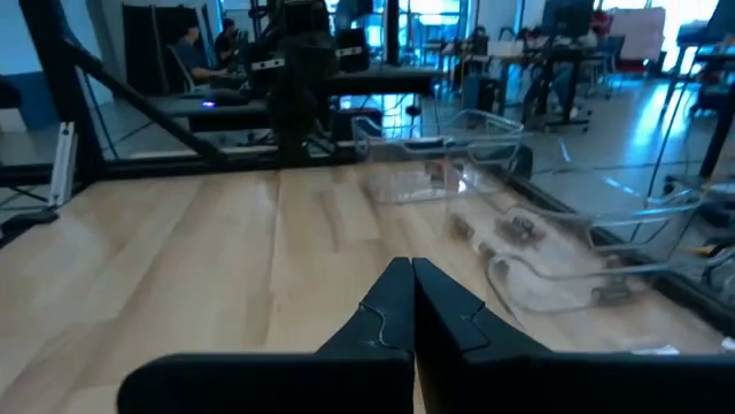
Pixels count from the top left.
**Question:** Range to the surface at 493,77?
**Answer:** Roughly 4.591 m.

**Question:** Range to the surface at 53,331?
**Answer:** Roughly 0.328 m.

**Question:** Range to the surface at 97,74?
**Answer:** Roughly 0.612 m.

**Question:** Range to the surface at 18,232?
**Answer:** Roughly 0.500 m.

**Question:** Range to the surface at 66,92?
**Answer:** Roughly 0.611 m.

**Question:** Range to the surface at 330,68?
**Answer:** Roughly 0.509 m.

